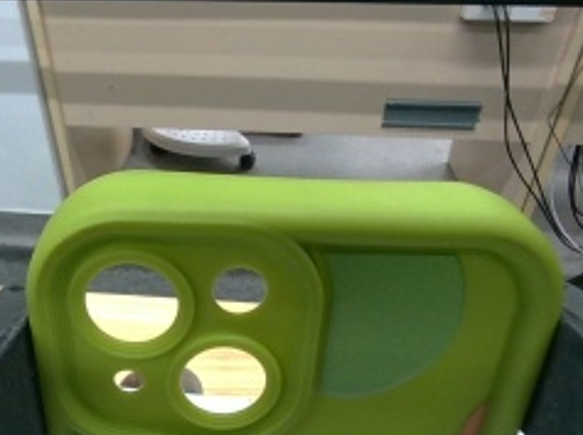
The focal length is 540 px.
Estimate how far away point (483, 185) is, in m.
1.540
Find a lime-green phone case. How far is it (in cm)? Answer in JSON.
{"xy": [394, 333], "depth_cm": 7.7}
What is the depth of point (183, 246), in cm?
7.3
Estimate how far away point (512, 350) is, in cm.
7.7
